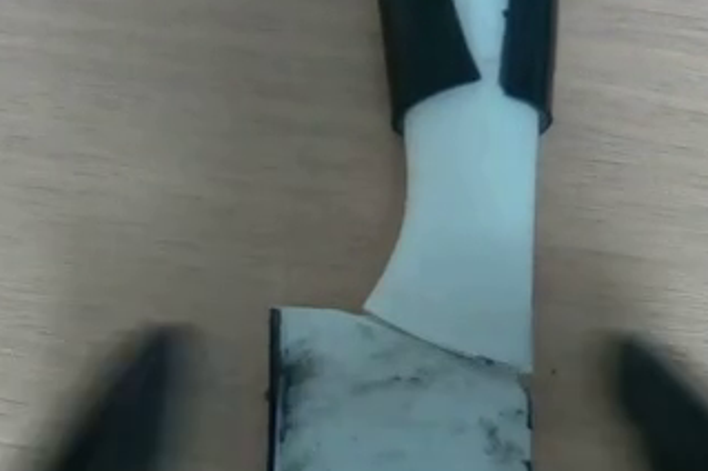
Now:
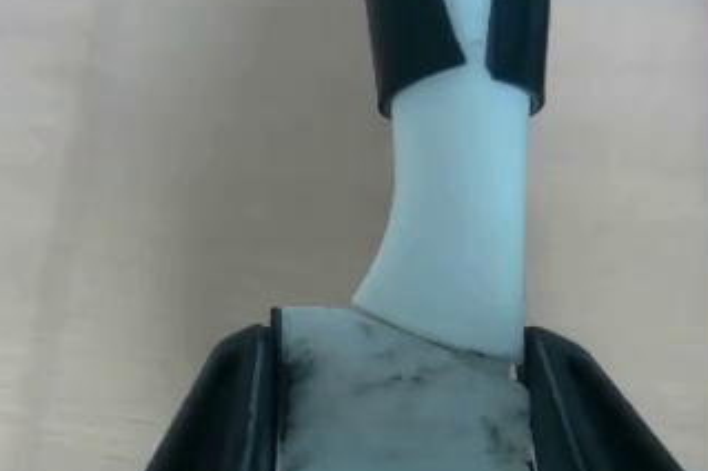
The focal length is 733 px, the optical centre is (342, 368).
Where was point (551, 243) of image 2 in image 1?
[633, 166]
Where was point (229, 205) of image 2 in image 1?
[146, 95]
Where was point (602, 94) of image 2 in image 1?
out of view
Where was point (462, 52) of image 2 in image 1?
moved
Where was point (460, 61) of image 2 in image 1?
moved
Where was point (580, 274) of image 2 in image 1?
[673, 215]
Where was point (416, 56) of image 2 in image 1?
moved
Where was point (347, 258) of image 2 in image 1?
[327, 183]
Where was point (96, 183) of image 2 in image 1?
out of view
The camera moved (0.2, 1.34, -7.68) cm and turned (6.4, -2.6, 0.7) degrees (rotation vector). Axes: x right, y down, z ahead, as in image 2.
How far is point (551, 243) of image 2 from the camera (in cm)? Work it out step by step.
Same point in image 1: (633, 166)
Lens distortion: small
With the camera's turn undone = (633, 166) rotated by (-6.4, 2.6, -0.7) degrees = (663, 245)
Shift in x = 663 − 551 = 112 px
Pixels from centre = 663 − 342 = 321 px
Depth = (focal length × move right − pixels from centre × move ahead) ÷ shift = (733 × 0.2 − 321 × (-7.68)) ÷ 112 = (146.6 − (-2465.28)) ÷ 112 = 2611.88 ÷ 112 = 23.3 cm
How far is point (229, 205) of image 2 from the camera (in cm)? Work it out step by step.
Same point in image 1: (146, 95)
Lens distortion: small
With the camera's turn undone = (146, 95) rotated by (-6.4, 2.6, -0.7) degrees = (185, 189)
Shift in x = 185 − 229 = -44 px
Pixels from centre = 185 − 342 = -157 px
Depth = (focal length × move right − pixels from centre × move ahead) ÷ shift = (733 × 0.2 − (-157) × (-7.68)) ÷ (-44) = (146.6 − 1205.76) ÷ (-44) = -1059.16 ÷ (-44) = 24.1 cm
